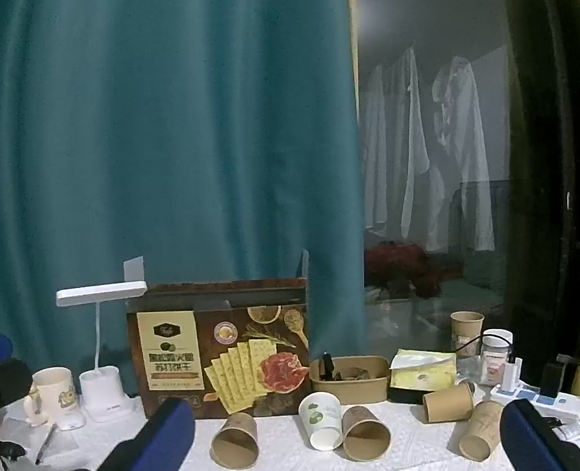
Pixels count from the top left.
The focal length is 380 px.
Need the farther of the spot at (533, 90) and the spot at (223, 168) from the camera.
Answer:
The spot at (533, 90).
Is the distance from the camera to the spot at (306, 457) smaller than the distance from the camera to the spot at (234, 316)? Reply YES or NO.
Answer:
YES.
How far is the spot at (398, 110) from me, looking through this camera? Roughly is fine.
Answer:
42 inches.
